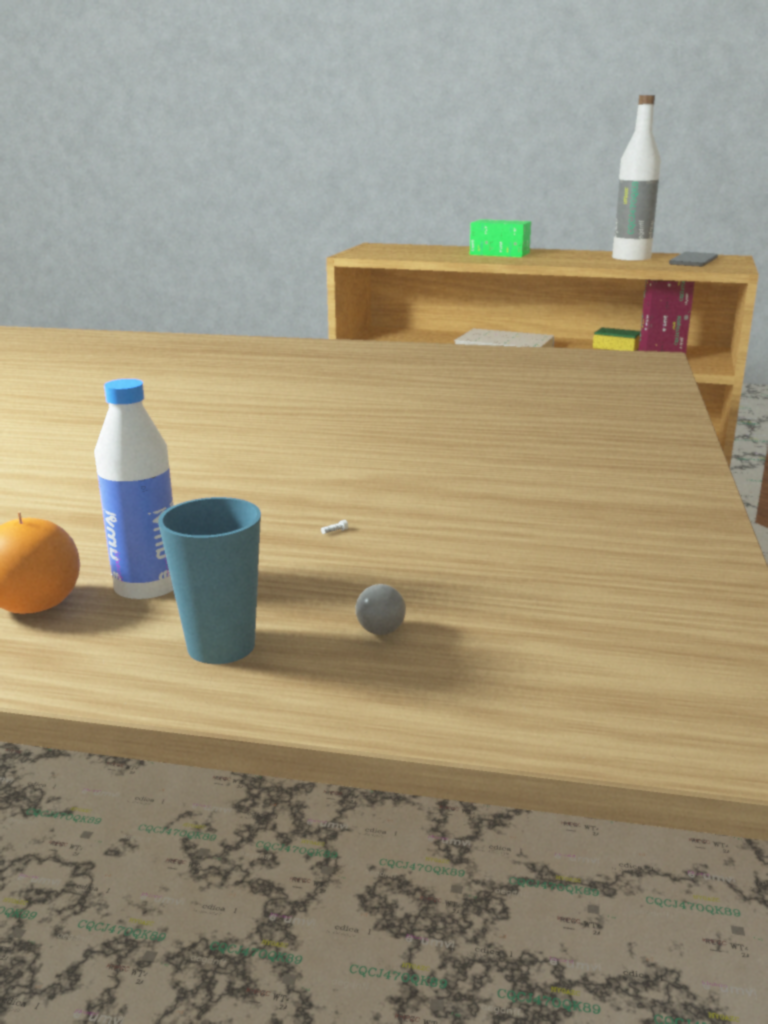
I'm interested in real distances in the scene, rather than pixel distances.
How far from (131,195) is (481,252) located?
296.5cm

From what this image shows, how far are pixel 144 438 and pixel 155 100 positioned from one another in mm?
3941

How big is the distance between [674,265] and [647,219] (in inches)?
4.56

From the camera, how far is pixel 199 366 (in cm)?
151.9

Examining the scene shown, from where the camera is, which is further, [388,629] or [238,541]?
[388,629]

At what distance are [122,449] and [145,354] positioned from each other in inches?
35.42

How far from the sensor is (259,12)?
3.898 m

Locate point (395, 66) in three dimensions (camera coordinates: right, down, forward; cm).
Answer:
(4.7, -181.9, 382.1)

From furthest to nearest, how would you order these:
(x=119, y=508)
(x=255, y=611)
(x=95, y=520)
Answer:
(x=95, y=520), (x=119, y=508), (x=255, y=611)

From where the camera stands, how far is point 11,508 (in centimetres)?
98.0

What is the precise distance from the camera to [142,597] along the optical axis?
79.6 centimetres

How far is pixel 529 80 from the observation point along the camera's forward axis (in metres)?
3.693

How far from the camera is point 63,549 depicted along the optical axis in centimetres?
75.6

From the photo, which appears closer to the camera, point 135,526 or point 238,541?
point 238,541

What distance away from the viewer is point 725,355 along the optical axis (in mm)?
1922

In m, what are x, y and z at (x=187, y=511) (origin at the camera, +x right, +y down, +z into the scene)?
(-0.148, 0.000, 0.707)

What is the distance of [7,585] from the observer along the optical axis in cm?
73.4
